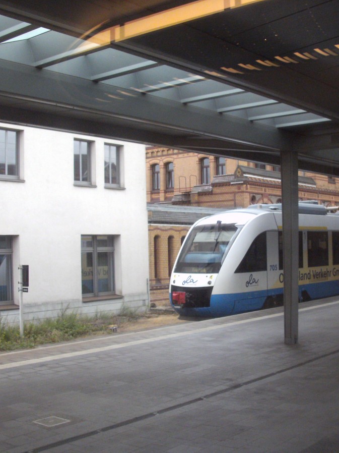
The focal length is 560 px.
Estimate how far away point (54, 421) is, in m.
5.73
